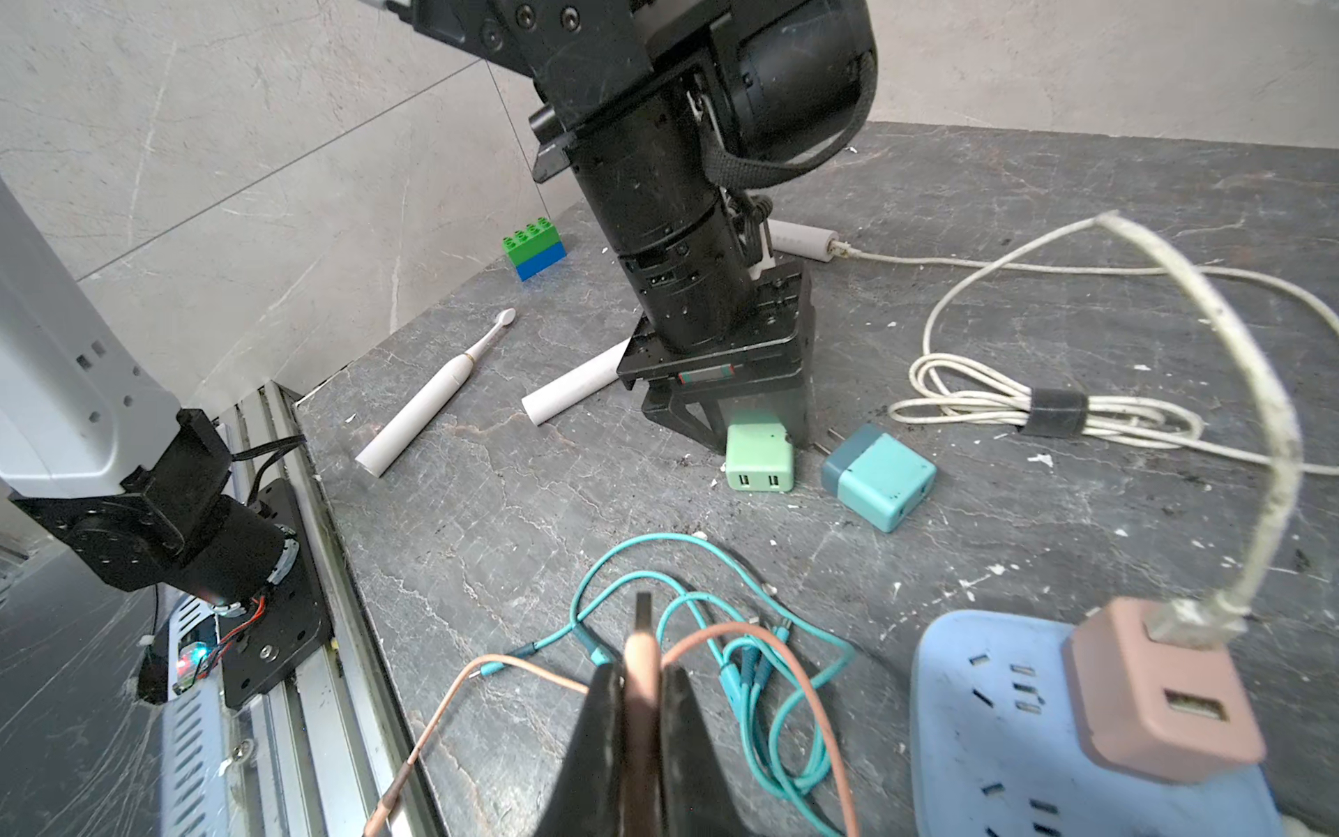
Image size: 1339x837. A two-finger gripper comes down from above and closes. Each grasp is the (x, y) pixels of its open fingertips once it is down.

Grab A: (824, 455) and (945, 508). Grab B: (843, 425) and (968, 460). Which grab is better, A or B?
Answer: A

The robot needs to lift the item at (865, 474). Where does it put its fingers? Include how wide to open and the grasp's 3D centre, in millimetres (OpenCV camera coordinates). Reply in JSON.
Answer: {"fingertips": [[801, 472], [958, 498]], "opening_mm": 84, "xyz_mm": [135, 35, 275]}

